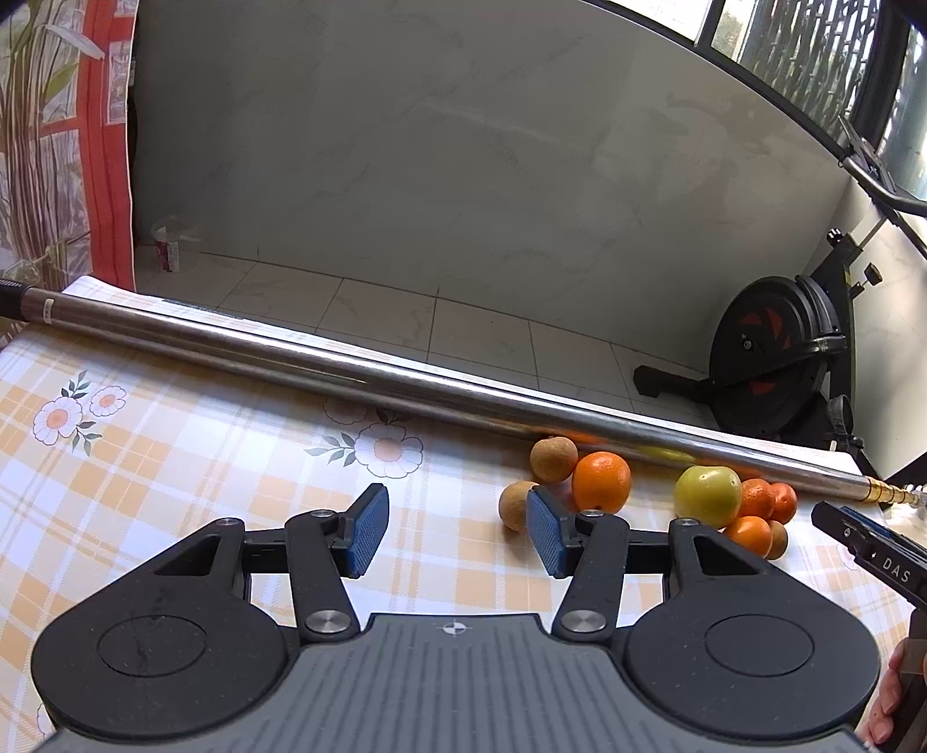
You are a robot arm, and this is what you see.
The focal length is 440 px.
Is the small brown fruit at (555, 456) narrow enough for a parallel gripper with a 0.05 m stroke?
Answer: Yes.
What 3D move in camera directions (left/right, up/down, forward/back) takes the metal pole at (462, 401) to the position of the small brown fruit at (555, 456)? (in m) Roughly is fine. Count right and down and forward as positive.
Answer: (0.05, 0.03, -0.02)
